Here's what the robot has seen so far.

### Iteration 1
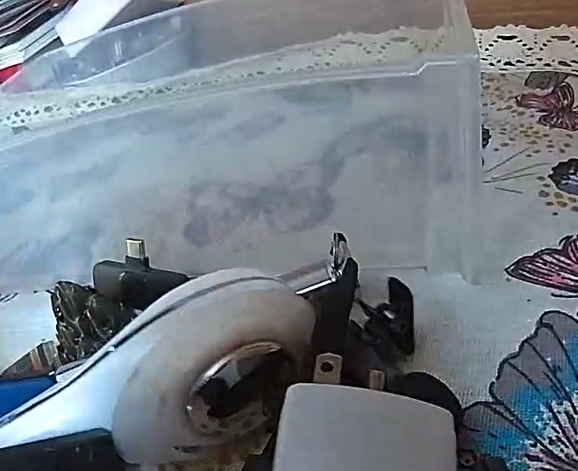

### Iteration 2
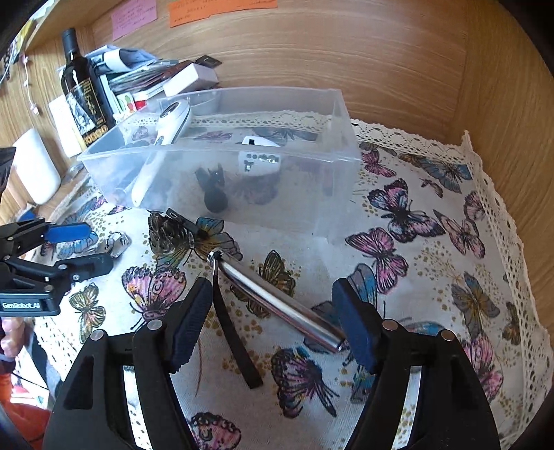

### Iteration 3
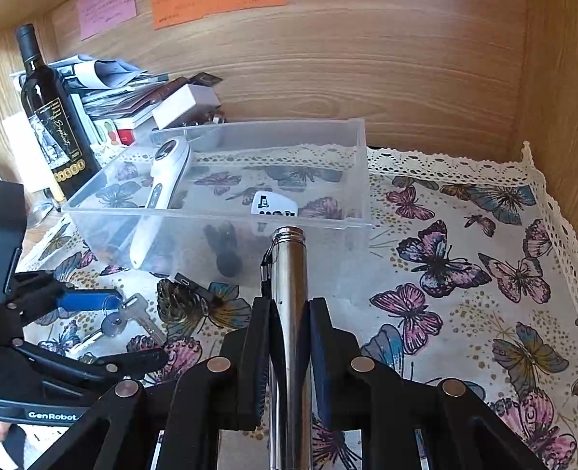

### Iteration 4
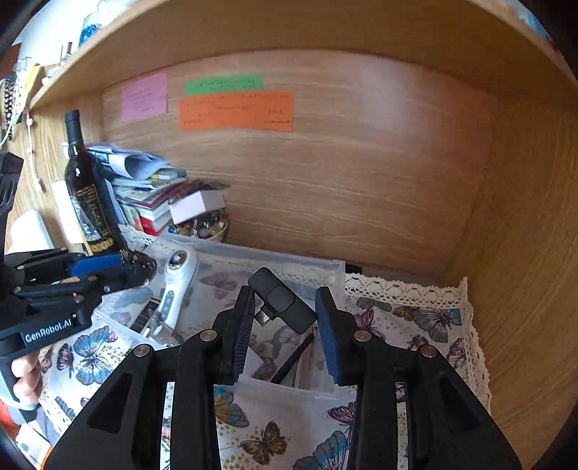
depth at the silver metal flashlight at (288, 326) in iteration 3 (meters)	0.106
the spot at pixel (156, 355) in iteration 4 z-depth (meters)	0.067
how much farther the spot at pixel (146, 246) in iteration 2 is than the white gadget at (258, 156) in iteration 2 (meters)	0.046
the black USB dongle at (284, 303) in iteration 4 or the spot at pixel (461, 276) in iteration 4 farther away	spot at pixel (461, 276) in iteration 4
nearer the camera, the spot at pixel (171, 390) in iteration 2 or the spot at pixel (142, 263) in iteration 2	spot at pixel (171, 390) in iteration 2
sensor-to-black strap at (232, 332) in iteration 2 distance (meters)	0.118
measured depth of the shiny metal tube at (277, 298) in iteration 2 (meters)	0.121
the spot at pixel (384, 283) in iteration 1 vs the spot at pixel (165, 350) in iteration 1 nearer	spot at pixel (165, 350) in iteration 1
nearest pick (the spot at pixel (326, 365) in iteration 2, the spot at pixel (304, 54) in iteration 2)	spot at pixel (326, 365) in iteration 2
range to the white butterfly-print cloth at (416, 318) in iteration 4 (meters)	0.267
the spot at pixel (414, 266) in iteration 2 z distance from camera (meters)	0.138
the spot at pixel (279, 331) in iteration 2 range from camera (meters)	0.119
